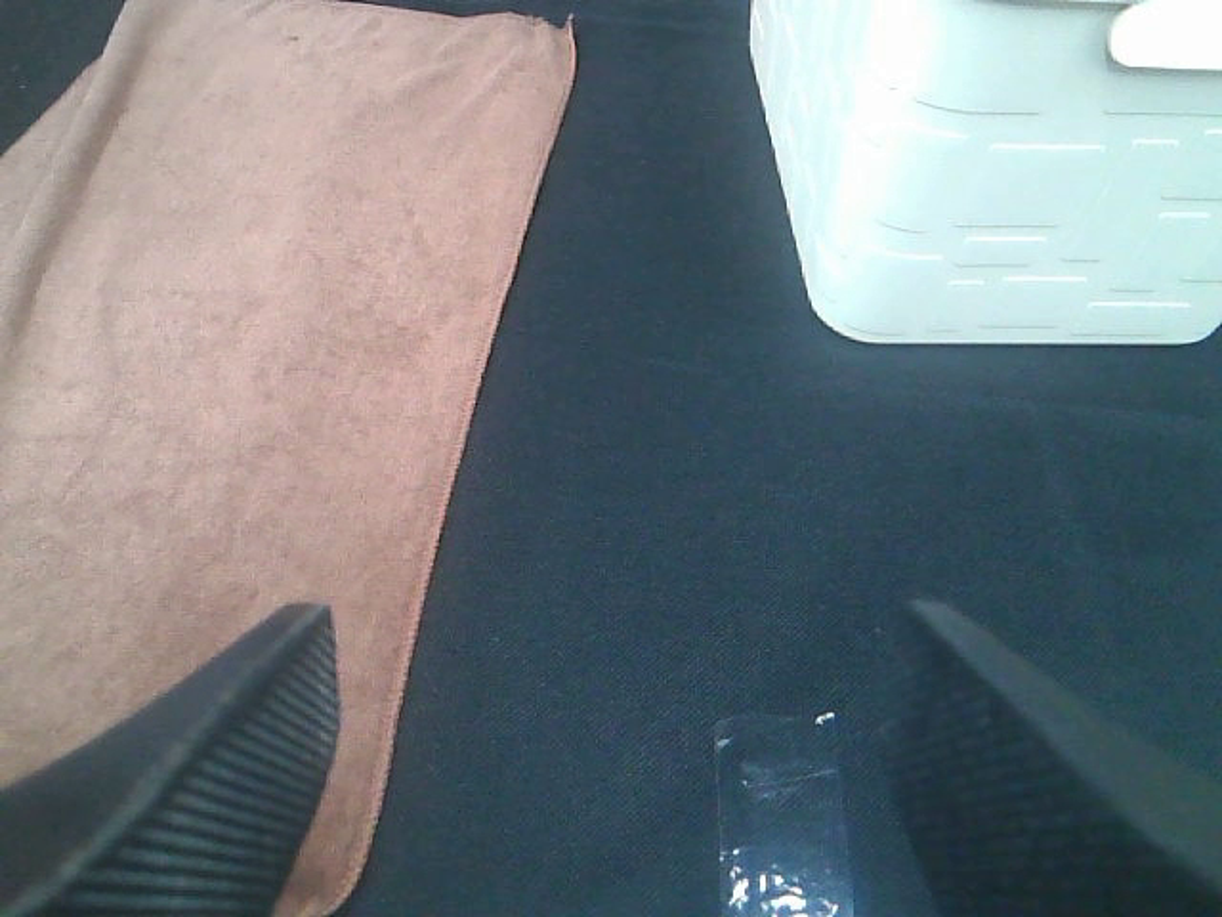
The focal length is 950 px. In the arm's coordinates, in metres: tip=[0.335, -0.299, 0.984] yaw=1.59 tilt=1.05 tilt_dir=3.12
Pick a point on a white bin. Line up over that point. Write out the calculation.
White bin: pixel (995, 182)
Going straight down, the gripper lands: below the picture
Error right in the picture ≈ 0.175 m
Error up in the picture ≈ 0.281 m
Picture right, in the arm's axes = (cos(yaw), sin(yaw)) = (cos(1.59), sin(1.59)) = (-0.019, 1.000)
Picture up, in the arm's axes = (-sin(yaw), cos(yaw)) = (-1.000, -0.019)
Move = error right · picture right + error up · picture up = 0.175 · (-0.019, 1.000) + 0.281 · (-1.000, -0.019) = (-0.284, 0.170) m
New position = tip + move = (0.335, -0.299) + (-0.284, 0.170) = (0.051, -0.129) m
Length of the move = √((-0.284)² + 0.170²) = 0.331 m
Lined up already (within 0.02 m)? 0.331 ≥ 0.02, so no
